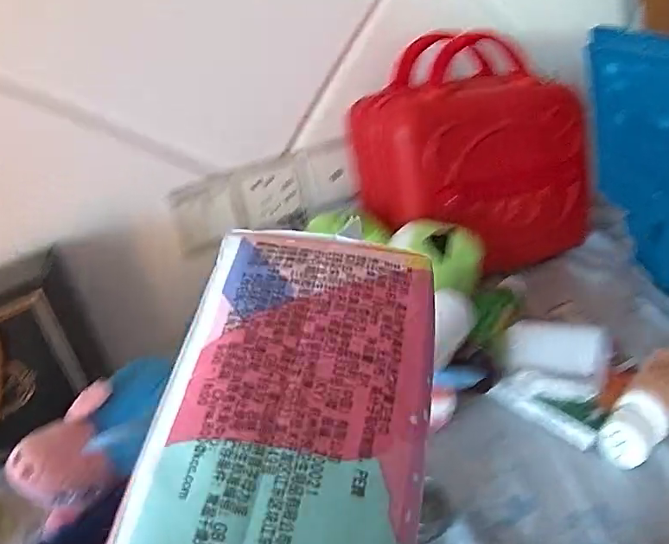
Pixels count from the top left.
[request] I want the one farther from the camera, pixel (x=436, y=111) or pixel (x=297, y=405).
(A) pixel (x=297, y=405) (B) pixel (x=436, y=111)
[reply] (B) pixel (x=436, y=111)
[request] Pixel (x=398, y=348) vs pixel (x=296, y=124), which is nearer the lens?
(A) pixel (x=296, y=124) (B) pixel (x=398, y=348)
[reply] (B) pixel (x=398, y=348)
[request] camera to pixel (x=393, y=351) distance pls
(A) 3.5 centimetres (B) 11.4 centimetres (C) 7.6 centimetres (D) 5.1 centimetres
[reply] (C) 7.6 centimetres
[request] What's the camera depth reading for pixel (x=78, y=512)?
(A) 78.7 centimetres (B) 36.9 centimetres
[reply] (B) 36.9 centimetres
[request] What is the distance between the camera and pixel (x=51, y=41)?
(A) 14.3 centimetres (B) 47.7 centimetres (C) 26.1 centimetres (D) 7.9 centimetres
[reply] (B) 47.7 centimetres
[request] Estimate how far pixel (x=51, y=41) lies from pixel (x=393, y=351) in the physical scene.
(A) 56.9 centimetres (B) 90.1 centimetres (C) 36.0 centimetres (D) 22.8 centimetres
[reply] (A) 56.9 centimetres
